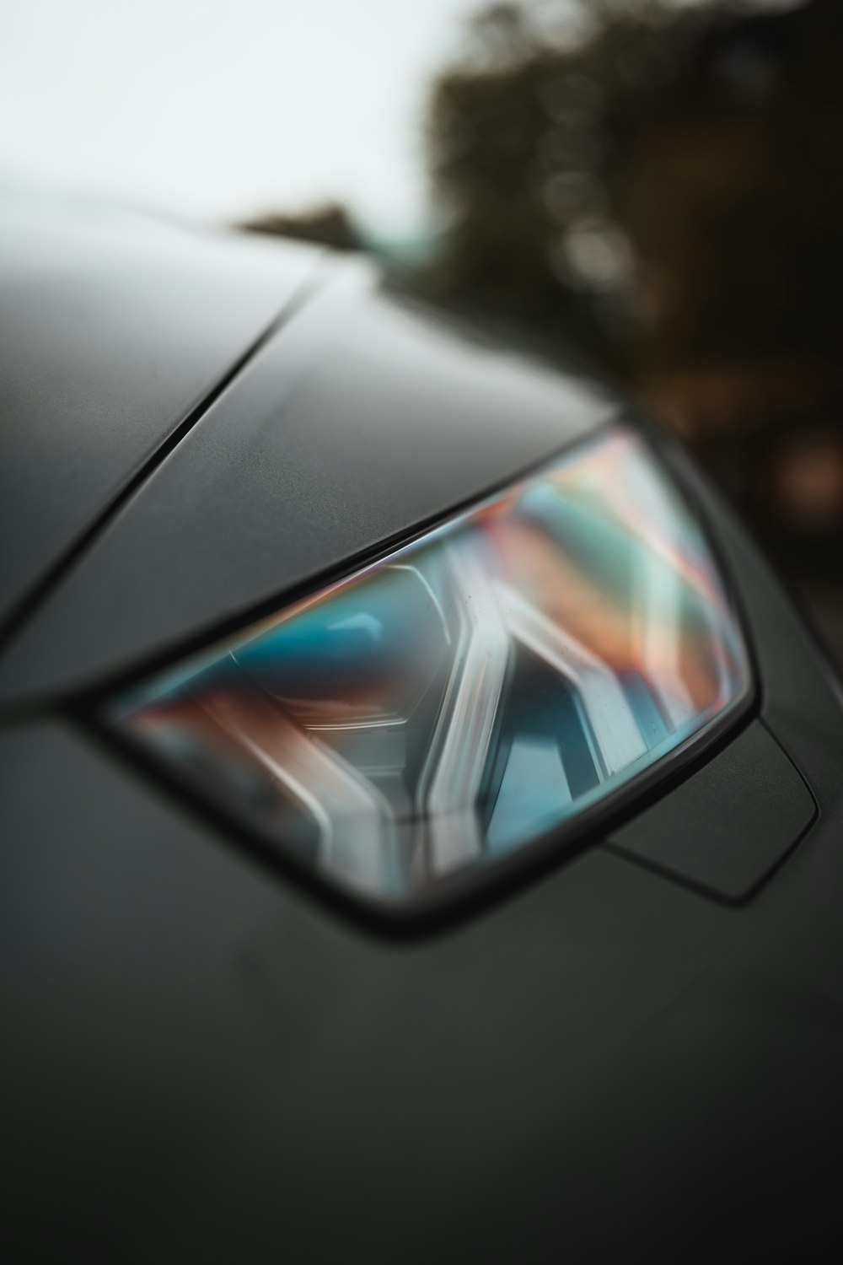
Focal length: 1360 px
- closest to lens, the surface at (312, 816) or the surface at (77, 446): surface at (312, 816)
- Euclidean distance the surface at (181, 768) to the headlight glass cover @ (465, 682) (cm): 23.8
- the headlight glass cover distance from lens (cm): 103.0
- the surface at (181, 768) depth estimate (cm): 90.0
